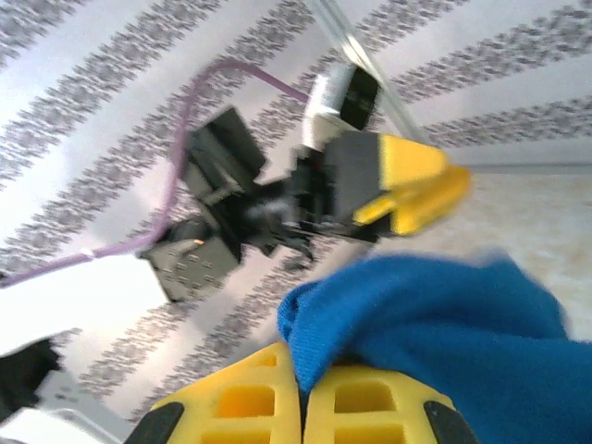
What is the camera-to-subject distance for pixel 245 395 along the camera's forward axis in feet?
0.232

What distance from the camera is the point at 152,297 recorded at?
31.9 cm

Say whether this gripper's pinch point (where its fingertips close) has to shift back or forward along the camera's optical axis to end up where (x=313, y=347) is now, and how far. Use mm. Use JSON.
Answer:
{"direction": "back", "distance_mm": 20}

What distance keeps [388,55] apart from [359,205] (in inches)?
25.78

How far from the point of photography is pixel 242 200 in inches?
12.30

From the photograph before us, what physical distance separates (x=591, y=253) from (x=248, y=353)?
658mm

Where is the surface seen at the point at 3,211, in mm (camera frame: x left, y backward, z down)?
(513, -630, -25)

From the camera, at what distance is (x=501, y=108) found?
63.8 cm

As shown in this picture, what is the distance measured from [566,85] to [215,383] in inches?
25.77

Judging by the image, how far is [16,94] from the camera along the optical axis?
1.999ft

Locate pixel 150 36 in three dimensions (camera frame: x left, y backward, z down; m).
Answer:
(0.269, -0.664, -0.349)

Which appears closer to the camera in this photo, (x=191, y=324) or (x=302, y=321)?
(x=302, y=321)

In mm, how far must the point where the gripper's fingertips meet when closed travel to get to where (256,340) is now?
771

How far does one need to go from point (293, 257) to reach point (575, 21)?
61.4 centimetres

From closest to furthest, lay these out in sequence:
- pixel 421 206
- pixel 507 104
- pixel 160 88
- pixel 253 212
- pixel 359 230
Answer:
pixel 421 206 < pixel 359 230 < pixel 253 212 < pixel 507 104 < pixel 160 88

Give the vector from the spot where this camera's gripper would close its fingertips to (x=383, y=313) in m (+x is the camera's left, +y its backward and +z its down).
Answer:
(-0.019, 0.013, -0.016)

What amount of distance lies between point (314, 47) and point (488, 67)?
350mm

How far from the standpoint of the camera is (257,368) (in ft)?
0.250

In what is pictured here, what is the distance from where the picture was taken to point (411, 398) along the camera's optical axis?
0.065m

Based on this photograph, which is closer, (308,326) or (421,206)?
(308,326)

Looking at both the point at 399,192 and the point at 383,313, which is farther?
the point at 399,192

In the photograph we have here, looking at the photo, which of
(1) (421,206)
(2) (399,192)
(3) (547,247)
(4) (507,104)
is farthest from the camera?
(4) (507,104)

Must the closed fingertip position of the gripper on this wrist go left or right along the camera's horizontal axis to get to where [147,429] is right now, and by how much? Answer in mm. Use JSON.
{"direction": "left", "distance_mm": 24}

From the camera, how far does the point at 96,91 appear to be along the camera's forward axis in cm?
64.9

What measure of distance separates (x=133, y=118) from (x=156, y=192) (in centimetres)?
14.3

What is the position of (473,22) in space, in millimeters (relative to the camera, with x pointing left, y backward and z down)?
(-275, -558, -315)

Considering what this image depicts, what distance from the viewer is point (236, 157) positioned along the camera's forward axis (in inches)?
11.33
